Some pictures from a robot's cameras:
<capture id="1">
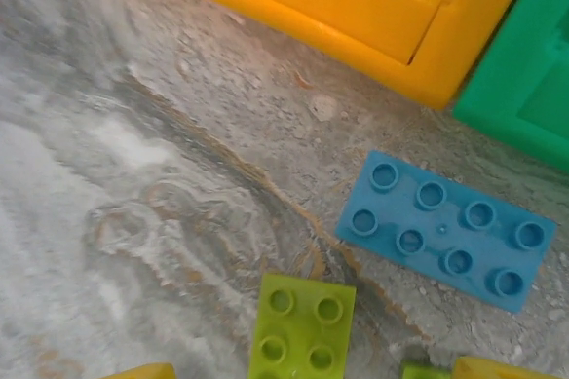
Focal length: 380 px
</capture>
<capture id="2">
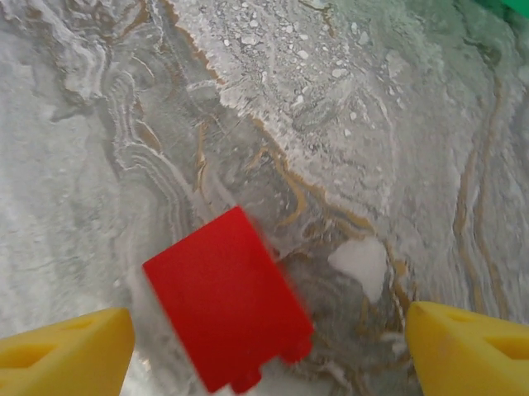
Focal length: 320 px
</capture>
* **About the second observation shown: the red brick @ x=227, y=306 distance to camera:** 3.3in.
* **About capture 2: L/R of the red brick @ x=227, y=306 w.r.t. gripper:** Left.
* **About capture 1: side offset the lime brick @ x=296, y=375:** Left 0.2in.
